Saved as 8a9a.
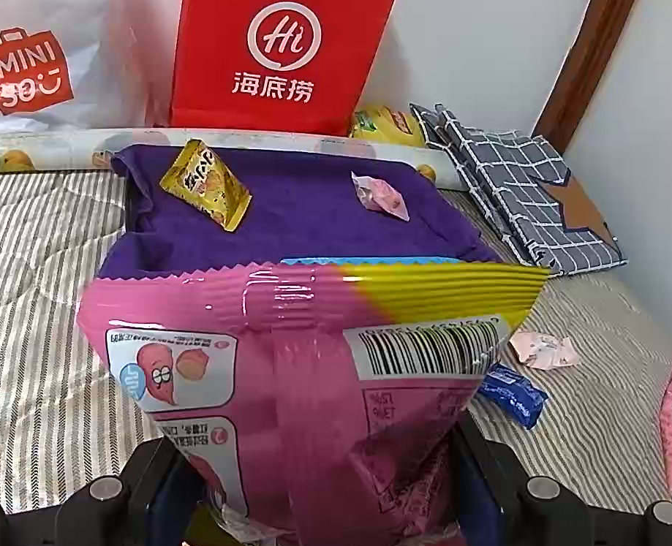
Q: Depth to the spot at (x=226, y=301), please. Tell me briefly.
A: Its depth is about 7.9 cm.
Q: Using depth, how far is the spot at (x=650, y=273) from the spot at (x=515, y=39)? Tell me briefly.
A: Roughly 46.1 cm.
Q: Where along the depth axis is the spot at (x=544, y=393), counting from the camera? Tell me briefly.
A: Looks like 32.3 cm.
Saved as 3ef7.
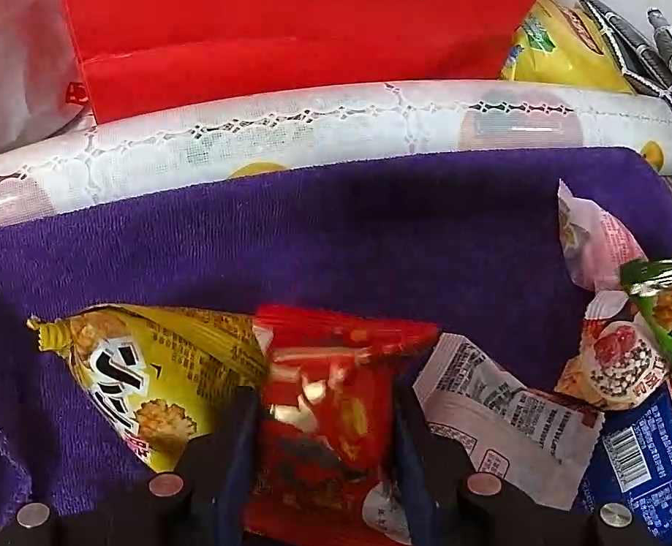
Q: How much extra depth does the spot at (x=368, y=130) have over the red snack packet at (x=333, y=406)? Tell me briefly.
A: My estimate is 7.2 cm.
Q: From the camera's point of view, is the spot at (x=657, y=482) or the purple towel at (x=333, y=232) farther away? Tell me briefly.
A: The purple towel at (x=333, y=232) lies farther out.
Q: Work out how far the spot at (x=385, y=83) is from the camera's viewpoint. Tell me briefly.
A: Maybe 18.3 cm.
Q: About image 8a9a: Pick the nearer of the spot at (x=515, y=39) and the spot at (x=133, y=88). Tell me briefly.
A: The spot at (x=133, y=88) is in front.
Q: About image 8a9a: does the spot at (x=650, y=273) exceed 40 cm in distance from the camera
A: Yes.
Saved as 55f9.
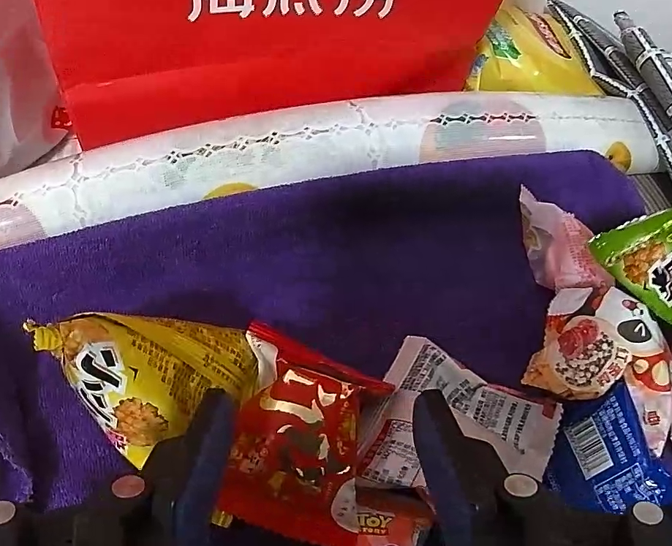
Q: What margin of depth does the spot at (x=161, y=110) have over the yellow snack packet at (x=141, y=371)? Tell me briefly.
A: By about 9.0 cm.
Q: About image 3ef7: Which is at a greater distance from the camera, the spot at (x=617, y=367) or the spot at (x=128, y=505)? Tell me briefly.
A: I'd go with the spot at (x=617, y=367).
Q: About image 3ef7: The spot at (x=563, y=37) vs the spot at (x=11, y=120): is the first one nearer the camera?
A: No.
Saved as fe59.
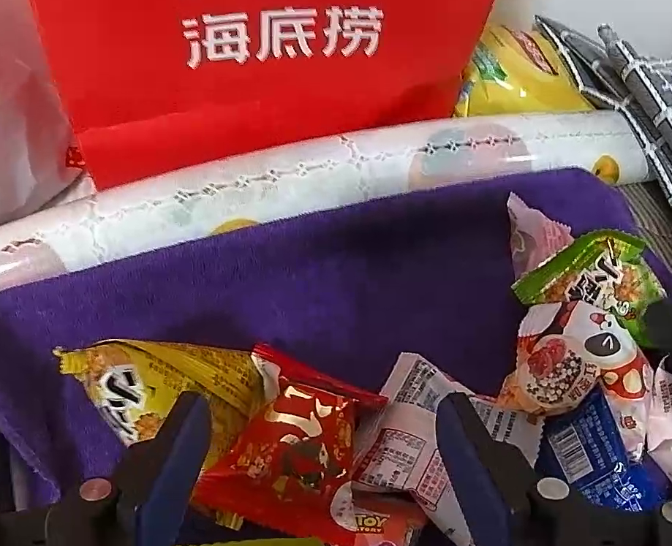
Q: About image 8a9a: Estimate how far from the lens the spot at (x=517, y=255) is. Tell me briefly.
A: I'd say 51.3 cm.
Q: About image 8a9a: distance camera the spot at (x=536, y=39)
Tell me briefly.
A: Somewhere near 66.7 cm.
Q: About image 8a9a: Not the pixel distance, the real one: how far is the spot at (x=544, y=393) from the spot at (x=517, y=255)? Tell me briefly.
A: Around 23.0 cm, point to point.
